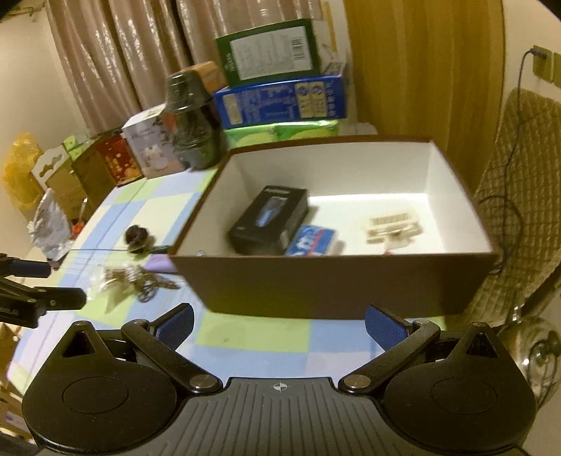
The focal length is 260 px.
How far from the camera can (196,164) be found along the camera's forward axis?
2.075 feet

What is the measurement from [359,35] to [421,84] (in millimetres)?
222

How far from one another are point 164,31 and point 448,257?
1748 millimetres

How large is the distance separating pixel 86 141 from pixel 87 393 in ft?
5.68

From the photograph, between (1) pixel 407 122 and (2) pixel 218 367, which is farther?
(1) pixel 407 122

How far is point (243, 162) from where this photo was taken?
1.455 feet

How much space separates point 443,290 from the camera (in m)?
0.23

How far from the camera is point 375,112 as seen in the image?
2.122ft

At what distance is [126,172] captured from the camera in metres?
0.68

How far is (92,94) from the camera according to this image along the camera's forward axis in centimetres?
136.9

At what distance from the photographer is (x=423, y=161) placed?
0.38m

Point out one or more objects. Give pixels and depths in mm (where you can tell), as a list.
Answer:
- brown cardboard box (316, 284): 255 mm
- striped hair tie (147, 284)
- cream clip (393, 226): 351 mm
- dark hair scrunchie (137, 236): 462 mm
- black shaver box (270, 218): 390 mm
- blue toothpaste box (310, 242): 359 mm

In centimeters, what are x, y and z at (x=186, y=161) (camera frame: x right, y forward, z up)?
(-23.8, 62.7, 21.1)

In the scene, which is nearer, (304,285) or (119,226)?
(304,285)

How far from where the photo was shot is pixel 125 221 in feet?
1.86

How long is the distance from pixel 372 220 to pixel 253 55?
0.39 m

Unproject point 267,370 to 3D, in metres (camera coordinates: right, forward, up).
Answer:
(-0.014, 0.277, -0.146)

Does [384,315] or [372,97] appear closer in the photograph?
[384,315]
